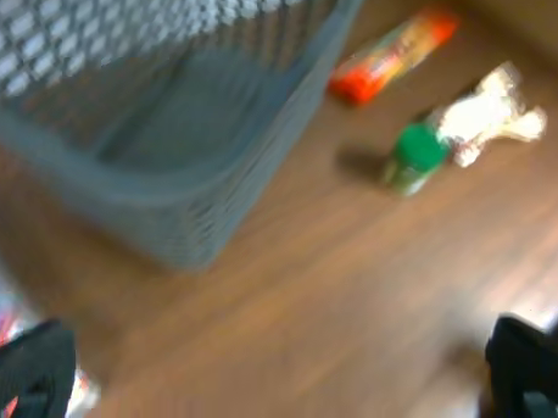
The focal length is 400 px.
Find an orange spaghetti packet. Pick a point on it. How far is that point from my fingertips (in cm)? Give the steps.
Where the fingertips would meet: pixel (292, 339), depth ≈ 9.5 cm
Orange spaghetti packet: pixel (386, 59), depth ≈ 68.6 cm
Ahead = object depth - fingertip depth = 68.6 - 9.5 = 59.1 cm
Right of the fingertips ≈ 15.7 cm
Down from the fingertips ≈ -27.8 cm
Total distance = sqrt(ahead^2 + right^2 + down^2) = sqrt(59.1^2 + 15.7^2 + (-27.8)^2) = 67.2 cm
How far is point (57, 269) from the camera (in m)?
0.47
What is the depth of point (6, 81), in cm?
38.3
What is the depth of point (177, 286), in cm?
48.0
